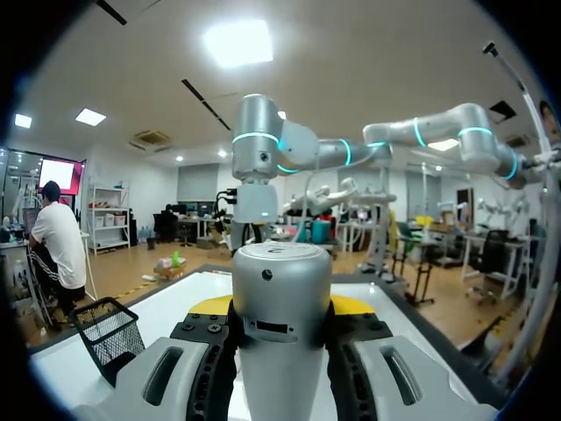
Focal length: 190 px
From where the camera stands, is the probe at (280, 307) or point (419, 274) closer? the probe at (280, 307)
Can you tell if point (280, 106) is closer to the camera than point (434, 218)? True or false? true
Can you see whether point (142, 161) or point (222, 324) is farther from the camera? point (142, 161)
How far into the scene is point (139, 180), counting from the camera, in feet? 12.9 ft
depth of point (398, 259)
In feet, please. 7.1 ft
